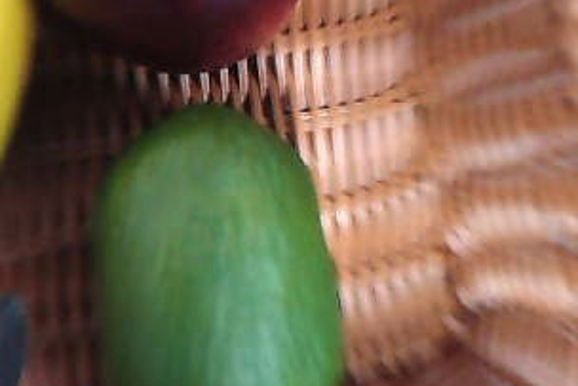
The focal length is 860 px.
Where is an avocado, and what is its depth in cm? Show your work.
Location: (217, 284)
Endpoints: (101, 315), (337, 284)
Size in the image = √((337 - 101)² + (315 - 284)²) = 238 px
Real size ≈ 5.0 cm
Depth = focal length × real size / size in the image = 860 × 5.0 / 238 = 18.1 cm
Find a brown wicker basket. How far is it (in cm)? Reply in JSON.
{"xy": [451, 86], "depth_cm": 24.2}
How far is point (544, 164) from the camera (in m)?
0.215
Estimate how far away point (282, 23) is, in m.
0.205
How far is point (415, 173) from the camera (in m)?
0.249
